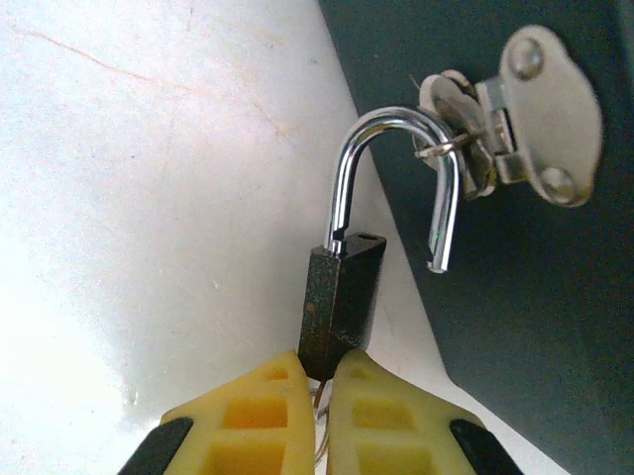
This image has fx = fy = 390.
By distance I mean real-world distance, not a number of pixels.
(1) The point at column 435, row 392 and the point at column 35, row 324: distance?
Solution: Somewhere around 4.6 in.
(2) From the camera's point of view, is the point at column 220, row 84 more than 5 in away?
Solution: No.
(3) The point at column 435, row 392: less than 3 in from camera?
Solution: No.
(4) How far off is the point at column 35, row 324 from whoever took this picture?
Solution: It's roughly 3.7 in from the lens.
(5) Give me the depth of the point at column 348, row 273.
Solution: That's 3.3 in.
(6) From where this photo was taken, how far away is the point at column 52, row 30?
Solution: Looks like 3.5 in.
